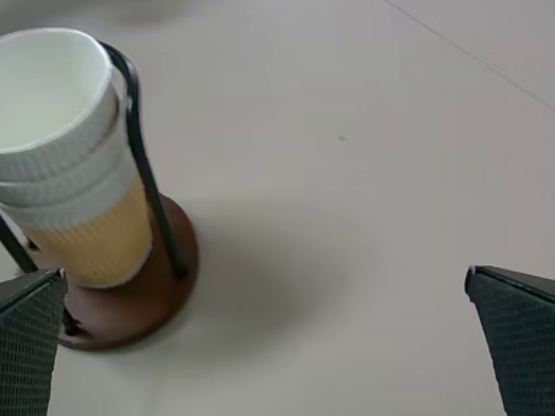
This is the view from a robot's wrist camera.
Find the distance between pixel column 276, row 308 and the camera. 303 mm or so.
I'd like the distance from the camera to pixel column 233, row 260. Maybe 320 mm.
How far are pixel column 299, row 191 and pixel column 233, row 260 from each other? Just about 61 mm.
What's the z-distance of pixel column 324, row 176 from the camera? Its depth is about 353 mm.
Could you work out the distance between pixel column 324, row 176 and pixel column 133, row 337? Somewhere around 147 mm.
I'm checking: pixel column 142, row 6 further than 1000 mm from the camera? No.
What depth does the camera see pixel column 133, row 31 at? The camera is 439 mm from pixel column 133, row 31.
